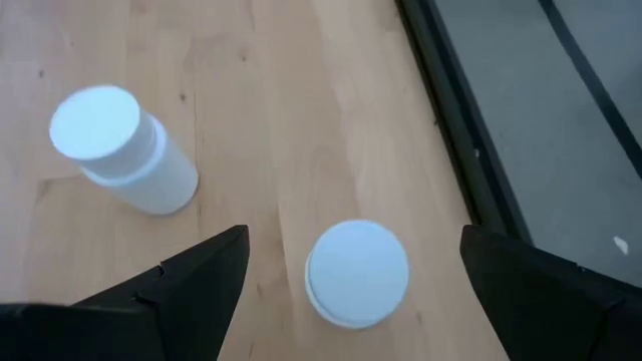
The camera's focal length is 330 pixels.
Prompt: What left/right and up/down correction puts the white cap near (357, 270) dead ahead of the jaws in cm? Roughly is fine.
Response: right: 0; down: 2

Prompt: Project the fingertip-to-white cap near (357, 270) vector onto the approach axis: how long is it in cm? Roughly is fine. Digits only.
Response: 1

